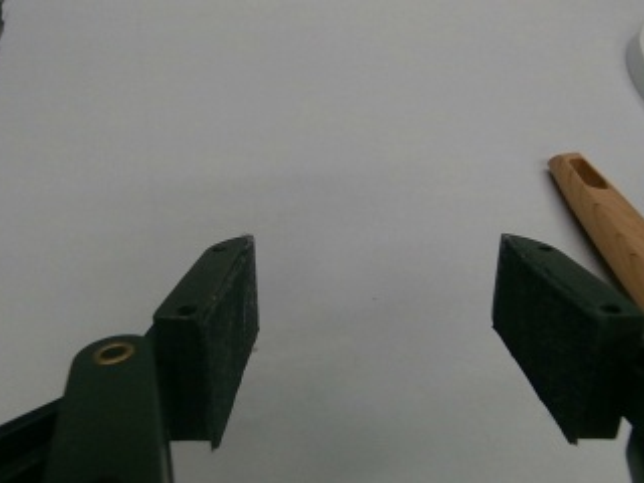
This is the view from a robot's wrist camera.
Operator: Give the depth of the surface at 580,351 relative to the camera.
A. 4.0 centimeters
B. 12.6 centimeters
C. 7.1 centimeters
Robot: C
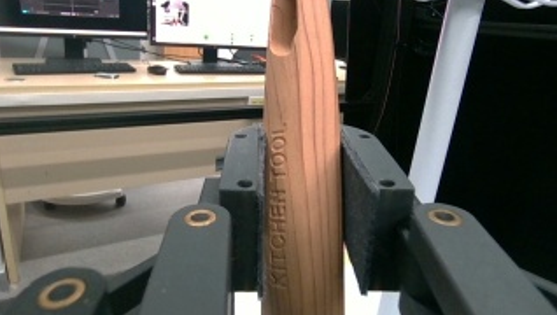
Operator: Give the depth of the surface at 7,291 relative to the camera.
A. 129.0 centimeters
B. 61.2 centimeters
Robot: A
